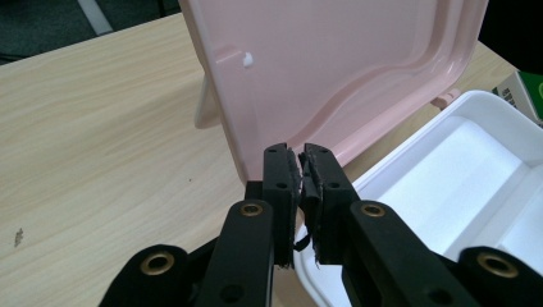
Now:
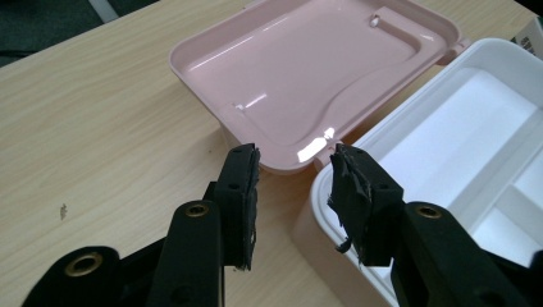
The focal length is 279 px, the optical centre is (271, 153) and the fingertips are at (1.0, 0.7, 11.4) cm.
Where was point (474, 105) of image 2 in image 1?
[462, 155]
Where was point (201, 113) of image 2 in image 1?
[185, 137]
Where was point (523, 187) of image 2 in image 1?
[510, 245]
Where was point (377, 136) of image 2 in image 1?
[371, 179]
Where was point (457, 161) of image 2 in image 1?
[446, 213]
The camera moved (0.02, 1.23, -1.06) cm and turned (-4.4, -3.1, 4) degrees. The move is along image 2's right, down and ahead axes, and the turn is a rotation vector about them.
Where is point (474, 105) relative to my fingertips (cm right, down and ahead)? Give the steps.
In image 1: (462, 155)
Lens distortion: small
Corrected for the turn = (462, 155) rotated by (4.4, 3.1, -4) degrees = (485, 119)
Shift in y = 119 − 105 = 14 px
Pixels from centre = 119 − 153 = -34 px
Depth = (focal length × move down − pixels from centre × move ahead) / shift = (279 × 1.23 − (-34) × (-1.06)) / 14 = (343.17 − 36.04) / 14 = 307.13 / 14 = 21.9 cm
Right of the camera ≈ 16.1 cm
Down from the camera ≈ -3.8 cm
Offset = (right, down, depth) − fingertips = (16.1, -3.8, 21.9) − (1.0, 0.7, 11.4) = (15.1, -4.5, 10.5) cm
Between the fingers? no
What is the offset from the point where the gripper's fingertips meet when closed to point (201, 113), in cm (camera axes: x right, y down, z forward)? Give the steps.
In image 1: (185, 137)
Lens distortion: small
Corrected for the turn = (185, 137) rotated by (4.4, 3.1, -4) degrees = (199, 121)
Shift in y = 121 − 113 = 8 px, too small to triangulate
Depth by eye ≈ 32.9 cm
Right of the camera = (x − centre x) × depth / focal length = (201 − 271) × 32.9 / 279 = -8.3 cm
Down from the camera = (y − centre y) × depth / focal length = (113 − 153) × 32.9 / 279 = -4.7 cm
Offset = (right, down, depth) − fingertips = (-8.3, -4.7, 32.9) − (1.0, 0.7, 11.4) = (-9.3, -5.4, 21.5) cm
Between the fingers? no
